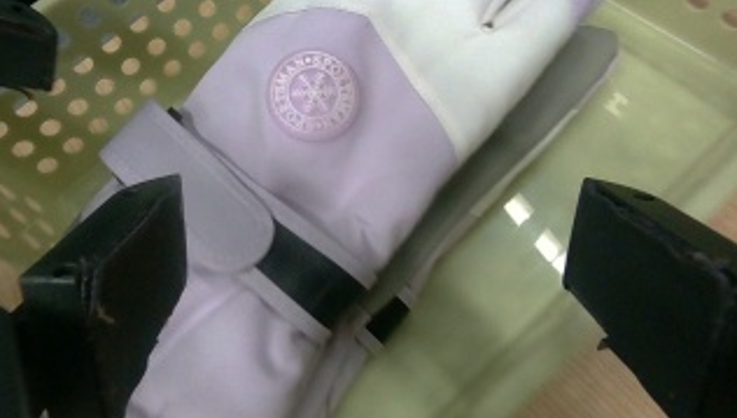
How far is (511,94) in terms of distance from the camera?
0.165m

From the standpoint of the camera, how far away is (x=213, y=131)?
0.166m

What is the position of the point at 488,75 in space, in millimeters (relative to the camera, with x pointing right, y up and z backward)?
(38, 43, -164)

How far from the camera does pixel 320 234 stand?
149 mm

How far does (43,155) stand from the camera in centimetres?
21.8

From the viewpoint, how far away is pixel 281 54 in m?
0.165

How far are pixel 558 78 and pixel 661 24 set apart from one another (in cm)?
6.8

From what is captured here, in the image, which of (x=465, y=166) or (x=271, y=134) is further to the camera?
(x=465, y=166)

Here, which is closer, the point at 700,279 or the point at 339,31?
the point at 700,279

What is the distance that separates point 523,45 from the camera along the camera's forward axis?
0.548ft

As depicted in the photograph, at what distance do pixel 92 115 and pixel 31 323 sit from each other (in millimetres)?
204

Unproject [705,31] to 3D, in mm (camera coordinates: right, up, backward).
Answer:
(140, 74, -220)

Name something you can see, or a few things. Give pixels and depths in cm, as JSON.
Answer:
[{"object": "pale green perforated basket", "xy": [113, 33], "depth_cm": 20.6}]

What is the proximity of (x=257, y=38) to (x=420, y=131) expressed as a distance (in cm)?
6.6

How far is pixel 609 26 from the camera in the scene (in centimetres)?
23.6

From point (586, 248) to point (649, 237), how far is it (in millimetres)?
16

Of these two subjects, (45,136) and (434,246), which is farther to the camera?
(45,136)

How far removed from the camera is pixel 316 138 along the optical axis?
15.9cm
